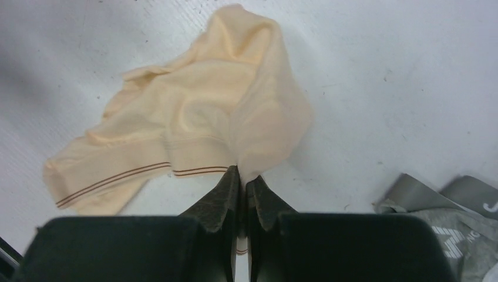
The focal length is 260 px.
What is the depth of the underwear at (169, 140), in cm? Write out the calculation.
Actual span ≈ 27.5 cm
Edge pixels: (70, 209), (288, 59)
Span in the image = √((288 − 70)² + (209 − 59)²) = 265 px
Distance from the camera = focal length × actual span / span in the image = 260 × 27.5 / 265 = 27.0 cm
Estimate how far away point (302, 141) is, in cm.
26.2
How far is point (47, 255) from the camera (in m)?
0.030
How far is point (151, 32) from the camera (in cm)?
24.2
